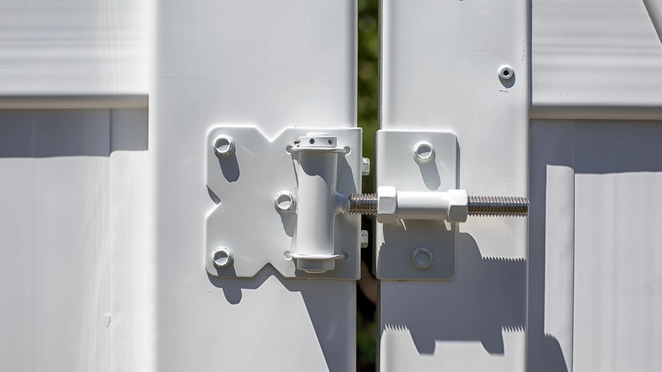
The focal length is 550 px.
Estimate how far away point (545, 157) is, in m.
0.374
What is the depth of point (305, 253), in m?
0.330
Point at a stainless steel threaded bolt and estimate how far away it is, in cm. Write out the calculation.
Position in the image: (473, 206)
Edges: (350, 203), (528, 207)
Size in pixels = sqrt((528 - 350)**2 + (207 - 203)**2) = 178 px
Physical size ~ 11.0 cm
Depth = focal length * physical size / size in pixels = 550 * 11.0 / 178 = 34.0 cm
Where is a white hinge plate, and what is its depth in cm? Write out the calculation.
Position in the image: (257, 208)
Edges: (208, 190), (360, 218)
Size in pixels = sqrt((360 - 208)**2 + (218 - 190)**2) = 155 px
Physical size ~ 9.9 cm
Depth = focal length * physical size / size in pixels = 550 * 9.9 / 155 = 35.1 cm
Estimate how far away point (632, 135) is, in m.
0.378
